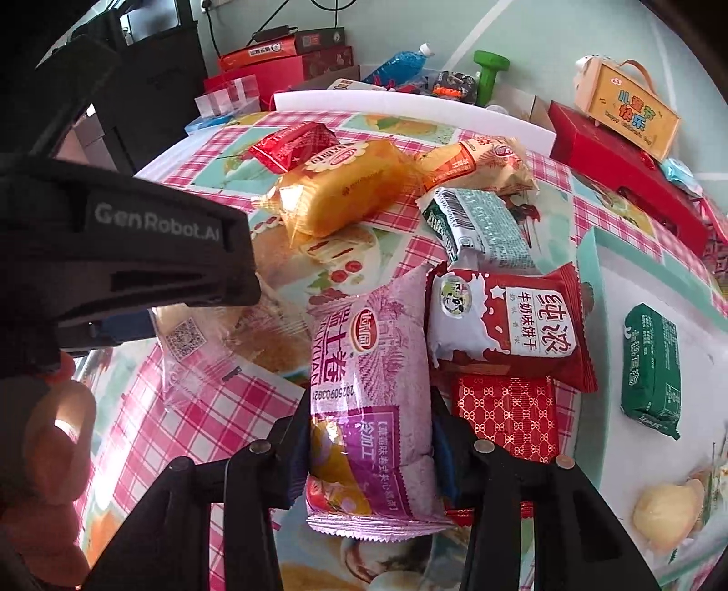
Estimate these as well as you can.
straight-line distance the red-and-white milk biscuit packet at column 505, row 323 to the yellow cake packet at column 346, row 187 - 0.114 metres
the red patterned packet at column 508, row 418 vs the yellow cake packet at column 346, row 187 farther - the yellow cake packet
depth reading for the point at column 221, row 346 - 0.135 metres
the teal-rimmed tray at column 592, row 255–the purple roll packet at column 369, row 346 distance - 0.165 metres
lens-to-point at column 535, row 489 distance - 0.058 metres
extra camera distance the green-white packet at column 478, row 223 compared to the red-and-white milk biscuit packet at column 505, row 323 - 0.042 metres
